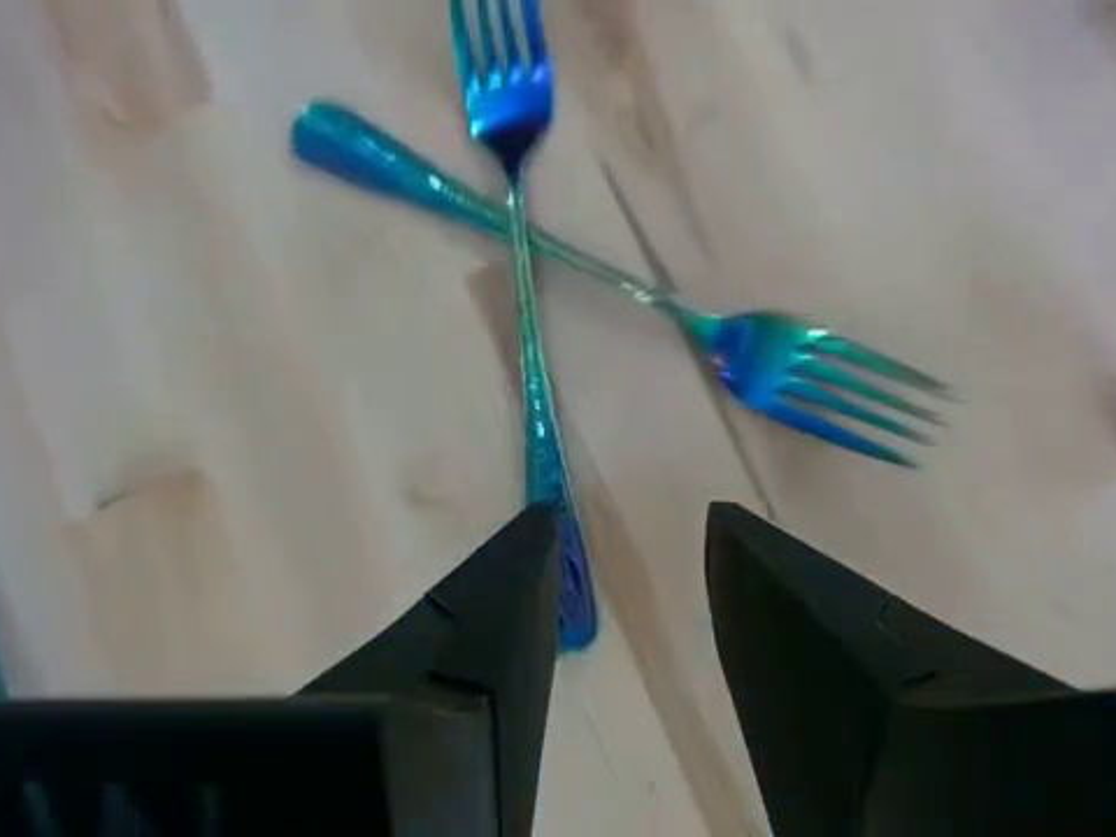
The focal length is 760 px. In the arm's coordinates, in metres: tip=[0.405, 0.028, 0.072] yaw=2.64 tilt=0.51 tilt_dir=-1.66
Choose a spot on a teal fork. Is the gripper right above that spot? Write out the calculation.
Teal fork: pixel (784, 363)
Where the gripper would land: (690, 522)
Gap right in the picture: about 0.023 m
Gap up in the picture: about 0.038 m
Picture right, in the arm's axes = (cos(yaw), sin(yaw)) = (cos(2.64), sin(2.64)) = (-0.877, 0.481)
Picture up, in the arm's axes = (-sin(yaw), cos(yaw)) = (-0.481, -0.877)
Move = gap right * picture right + gap up * picture up = 0.023 * (-0.877, 0.481) + 0.038 * (-0.481, -0.877) = (-0.038, -0.022) m
Goal = tip + move = (0.405, 0.028) + (-0.038, -0.022) = (0.367, 0.006) m
Distance to move = sqrt((-0.038)^2 + (-0.022)^2) = 0.044 m
Lined up (within 0.02 m)? 0.044 >= 0.02, so no
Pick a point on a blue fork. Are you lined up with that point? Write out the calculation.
Blue fork: pixel (505, 82)
Where the gripper would land: (690, 522)
Gap right in the picture: about -0.045 m
Gap up in the picture: about 0.111 m
Picture right, in the arm's axes = (cos(yaw), sin(yaw)) = (cos(2.64), sin(2.64)) = (-0.877, 0.481)
Picture up, in the arm's axes = (-sin(yaw), cos(yaw)) = (-0.481, -0.877)
Move = gap right * picture right + gap up * picture up = -0.045 * (-0.877, 0.481) + 0.111 * (-0.481, -0.877) = (-0.014, -0.119) m
Goal = tip + move = (0.405, 0.028) + (-0.014, -0.119) = (0.391, -0.091) m
Distance to move = sqrt((-0.014)^2 + (-0.119)^2) = 0.120 m
Lined up (within 0.02 m)? 0.120 >= 0.02, so no
